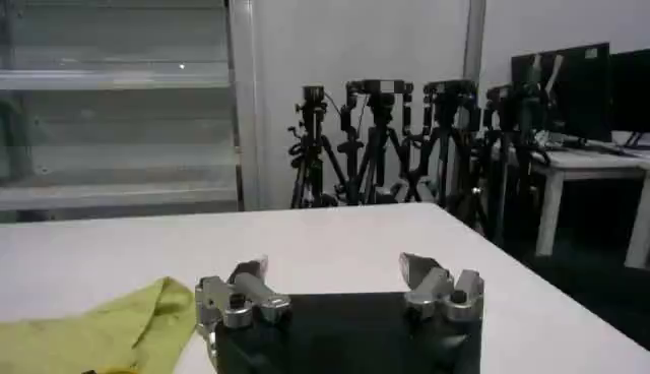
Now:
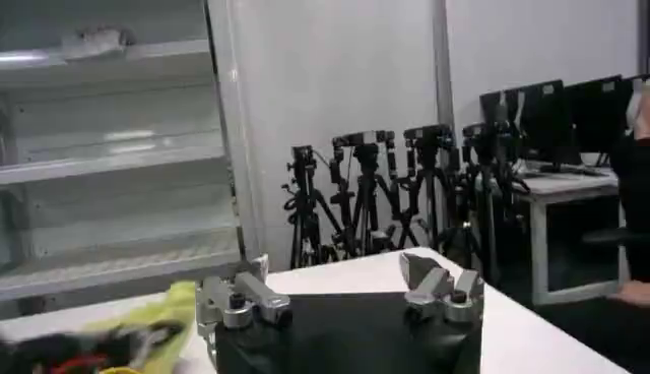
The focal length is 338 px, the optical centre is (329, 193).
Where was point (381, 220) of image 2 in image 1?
[388, 176]
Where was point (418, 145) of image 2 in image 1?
[438, 102]
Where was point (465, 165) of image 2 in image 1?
[484, 129]
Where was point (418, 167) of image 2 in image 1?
[435, 125]
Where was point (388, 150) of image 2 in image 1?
[405, 104]
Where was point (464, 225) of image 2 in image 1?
[474, 190]
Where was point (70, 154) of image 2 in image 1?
[70, 70]
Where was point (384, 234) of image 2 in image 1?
[389, 191]
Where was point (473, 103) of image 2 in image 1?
[503, 64]
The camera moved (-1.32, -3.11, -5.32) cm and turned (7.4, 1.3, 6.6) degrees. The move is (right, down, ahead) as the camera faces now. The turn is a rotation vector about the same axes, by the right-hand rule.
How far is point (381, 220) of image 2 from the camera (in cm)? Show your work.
Same point in image 1: (388, 176)
Lens distortion: small
Corrected for the turn = (388, 176) rotated by (-7.4, -1.3, -6.6) degrees = (380, 213)
Parallax in y = 213 - 220 = -7 px, too small to triangulate
Estimated depth ≈ 147.4 cm
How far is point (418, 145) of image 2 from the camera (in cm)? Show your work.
Same point in image 1: (438, 102)
Lens distortion: small
Corrected for the turn = (438, 102) rotated by (-7.4, -1.3, -6.6) degrees = (418, 137)
Parallax in y = 137 - 145 = -8 px, too small to triangulate
Estimated depth ≈ 140.5 cm
